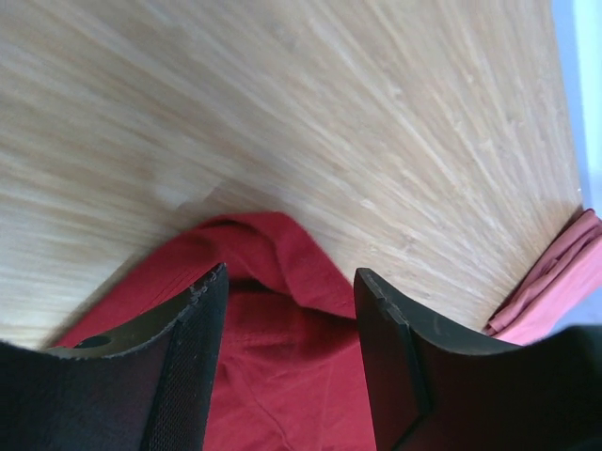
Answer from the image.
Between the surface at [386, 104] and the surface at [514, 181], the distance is 19.6 cm.
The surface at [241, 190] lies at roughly 15.1 cm from the camera.
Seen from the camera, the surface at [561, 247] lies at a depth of 47.2 cm.
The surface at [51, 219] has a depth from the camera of 11.4 cm.
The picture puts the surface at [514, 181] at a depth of 31.0 cm.
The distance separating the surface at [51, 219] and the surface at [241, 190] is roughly 6.6 cm.
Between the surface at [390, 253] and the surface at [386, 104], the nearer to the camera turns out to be the surface at [386, 104].
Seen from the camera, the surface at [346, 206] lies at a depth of 19.5 cm.
